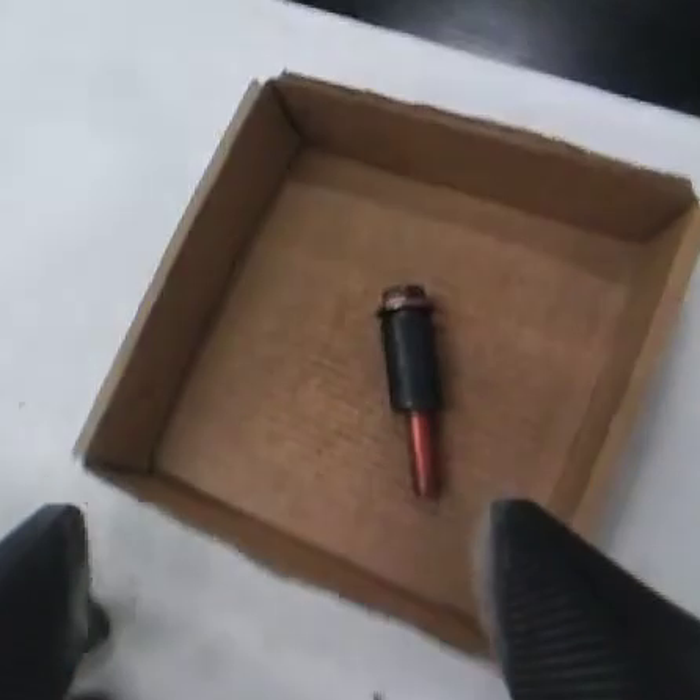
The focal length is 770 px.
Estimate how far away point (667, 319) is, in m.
0.227
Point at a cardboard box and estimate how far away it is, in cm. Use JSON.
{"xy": [289, 379], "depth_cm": 28.9}
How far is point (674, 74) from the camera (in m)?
0.286
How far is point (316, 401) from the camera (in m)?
0.284
